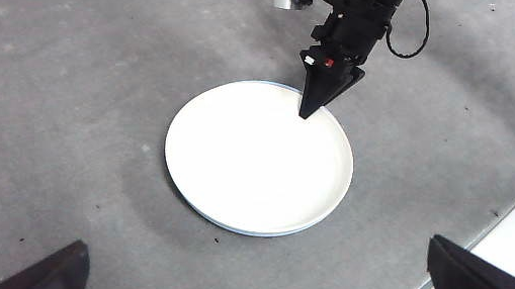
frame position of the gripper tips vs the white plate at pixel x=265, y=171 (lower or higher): Lower.
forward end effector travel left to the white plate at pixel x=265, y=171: 14.3 inches.
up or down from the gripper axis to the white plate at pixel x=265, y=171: Down.
